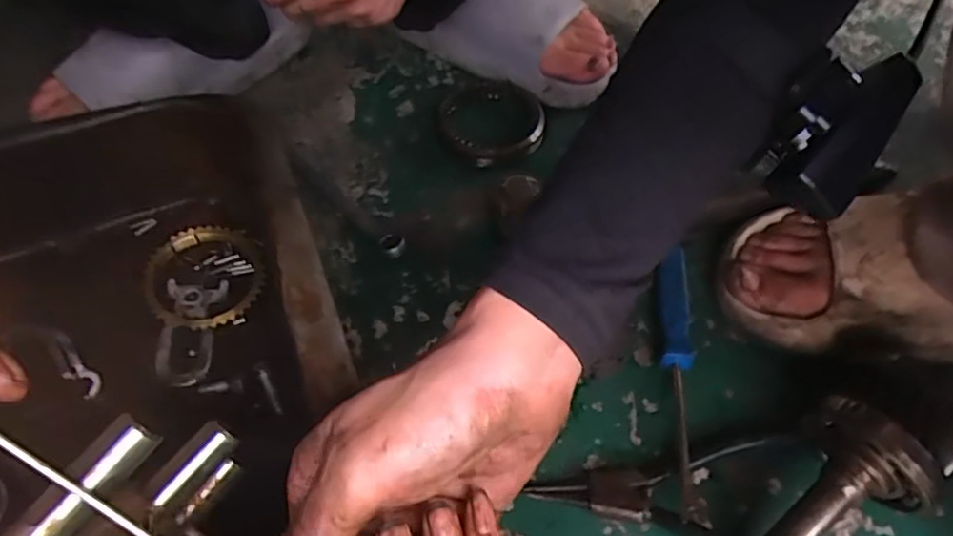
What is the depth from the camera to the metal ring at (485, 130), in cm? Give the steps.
Opposite edges: (437, 124), (546, 124)
True size parallel to the image plane ≈ 9.4 cm
Size in pixels = 546 - 437 = 109 px
Focal length ≈ 640 px
Depth = focal length · true size / size in pixels = 640 · 9.4 / 109 = 55.2 cm
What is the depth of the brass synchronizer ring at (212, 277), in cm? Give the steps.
Opposite edges: (143, 277), (265, 277)
True size parallel to the image plane ≈ 8.2 cm
Size in pixels = 265 - 143 = 122 px
Depth = focal length · true size / size in pixels = 640 · 8.2 / 122 = 43.0 cm
